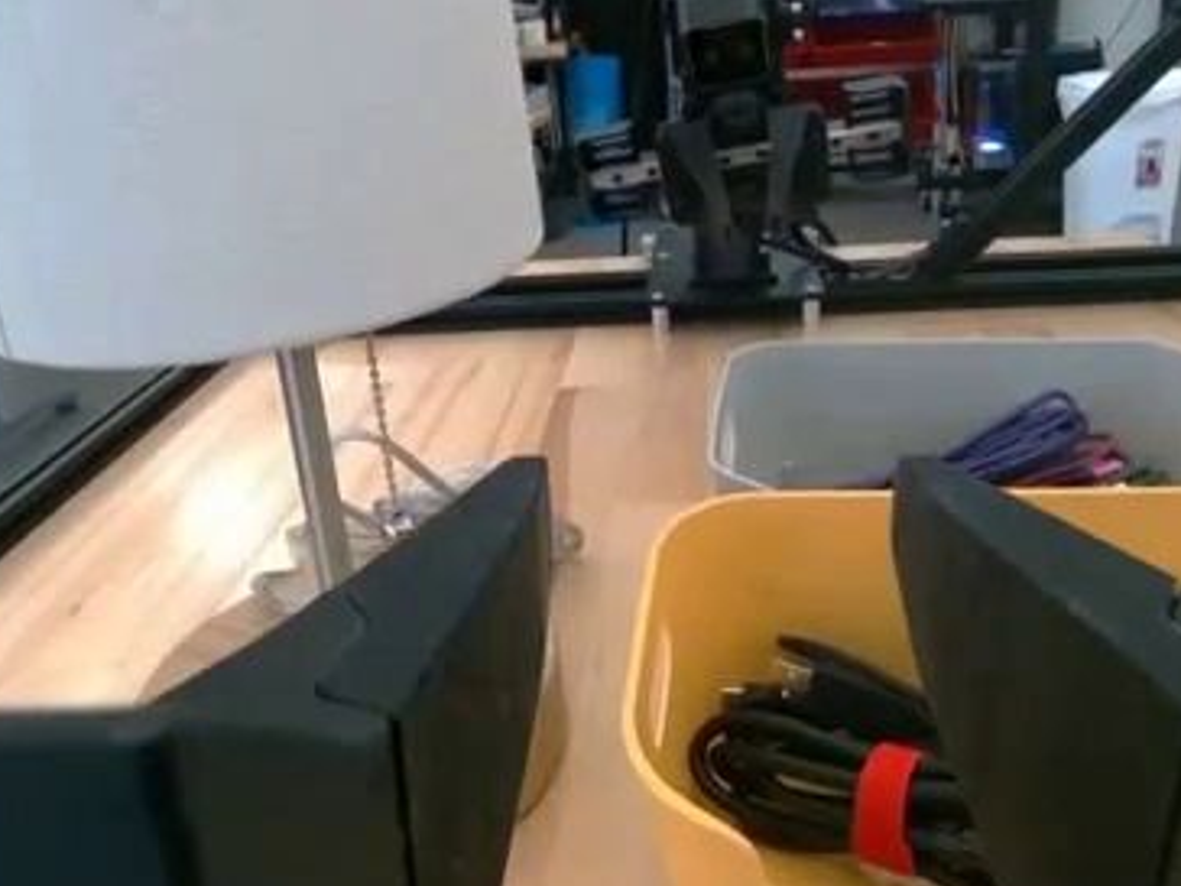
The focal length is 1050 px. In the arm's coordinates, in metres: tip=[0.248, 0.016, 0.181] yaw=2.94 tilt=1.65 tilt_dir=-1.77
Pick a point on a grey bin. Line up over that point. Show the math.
Grey bin: at (832, 410)
Going straight down, the gripper lands: below the image
Gap right in the image ≈ 0.072 m
Gap up in the image ≈ 0.357 m
Image right, in the arm's axes = (cos(yaw), sin(yaw)) = (cos(2.94), sin(2.94)) = (-0.980, 0.200)
Image up, in the arm's axes = (-sin(yaw), cos(yaw)) = (-0.200, -0.980)
Move = gap right × image right + gap up × image up = 0.072 × (-0.980, 0.200) + 0.357 × (-0.200, -0.980) = (-0.142, -0.335) m
Target = tip + move = (0.248, 0.016) + (-0.142, -0.335) = (0.106, -0.319) m
Length of the move = √((-0.142)² + (-0.335)²) = 0.364 m
Lined up before the move (within 0.02 m)? 0.364 ≥ 0.02, so no
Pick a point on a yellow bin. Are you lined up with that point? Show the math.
Yellow bin: at (773, 563)
Going straight down, the gripper lands: below the image
Gap right in the image ≈ 0.029 m
Gap up in the image ≈ 0.219 m
Image right, in the arm's axes = (cos(yaw), sin(yaw)) = (cos(2.94), sin(2.94)) = (-0.980, 0.200)
Image up, in the arm's axes = (-sin(yaw), cos(yaw)) = (-0.200, -0.980)
Move = gap right × image right + gap up × image up = 0.029 × (-0.980, 0.200) + 0.219 × (-0.200, -0.980) = (-0.072, -0.209) m
Target = tip + move = (0.248, 0.016) + (-0.072, -0.209) = (0.176, -0.193) m
Length of the move = √((-0.072)² + (-0.209)²) = 0.221 m
Lined up (within 0.02 m)? 0.221 ≥ 0.02, so no
